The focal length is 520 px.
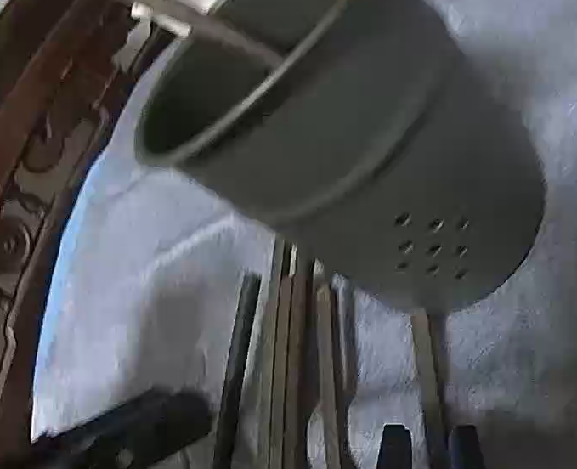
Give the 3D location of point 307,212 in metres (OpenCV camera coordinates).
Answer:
(0.004, -0.005, 0.120)

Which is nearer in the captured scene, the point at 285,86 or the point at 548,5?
the point at 285,86

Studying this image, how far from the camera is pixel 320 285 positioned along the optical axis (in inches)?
7.88

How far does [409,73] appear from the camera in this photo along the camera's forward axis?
10.9 centimetres

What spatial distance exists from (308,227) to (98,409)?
0.800 ft

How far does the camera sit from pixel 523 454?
120mm

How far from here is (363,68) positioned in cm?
10.2

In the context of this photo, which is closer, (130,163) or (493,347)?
(493,347)

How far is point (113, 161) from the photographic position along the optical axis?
49.6 cm

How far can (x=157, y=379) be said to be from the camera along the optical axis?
0.873 ft

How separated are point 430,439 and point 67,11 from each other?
60.5 cm

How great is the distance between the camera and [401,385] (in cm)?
15.9

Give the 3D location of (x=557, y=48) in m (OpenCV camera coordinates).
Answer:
(0.102, -0.079, 0.180)

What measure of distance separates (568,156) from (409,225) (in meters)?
0.07

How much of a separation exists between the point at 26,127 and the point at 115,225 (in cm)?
20.6

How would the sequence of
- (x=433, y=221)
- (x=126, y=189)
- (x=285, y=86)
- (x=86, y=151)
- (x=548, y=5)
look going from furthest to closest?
1. (x=86, y=151)
2. (x=126, y=189)
3. (x=548, y=5)
4. (x=433, y=221)
5. (x=285, y=86)

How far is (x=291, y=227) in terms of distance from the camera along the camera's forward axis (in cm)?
12.7

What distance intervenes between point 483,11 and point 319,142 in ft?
0.55

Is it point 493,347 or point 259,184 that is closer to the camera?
point 259,184

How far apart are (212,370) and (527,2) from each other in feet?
0.73

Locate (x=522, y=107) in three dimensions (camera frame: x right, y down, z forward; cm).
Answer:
(8.5, -5.0, 17.8)

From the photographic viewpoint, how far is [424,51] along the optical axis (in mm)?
111

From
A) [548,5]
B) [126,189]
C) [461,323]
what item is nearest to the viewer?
[461,323]
